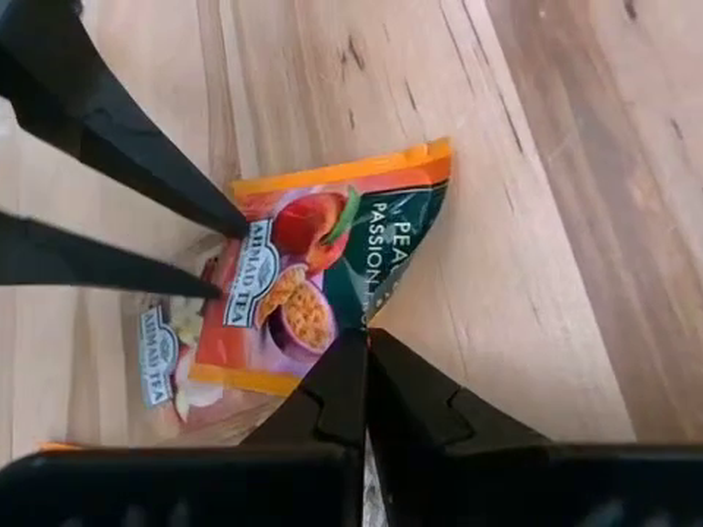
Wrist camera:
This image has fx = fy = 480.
Prompt: distance camera the paler sachet at (160, 359)
(Unit: centimetres)
Response: about 16.4 cm

Prompt: Judging from the image, how far is the paler sachet at (160, 359) from the surface at (183, 158)? (Unit: centimetres)
Response: about 7.5 cm

Prompt: From where this photo was taken, how far away is the surface at (292, 95)? (Unit: centimetres)
Response: about 15.0 cm

Prompt: Farther one, the surface at (624, 49) or the surface at (163, 88)?
Response: the surface at (163, 88)

Prompt: Find the depth of the surface at (478, 376). (Unit: centimetres)
Response: about 10.5 cm

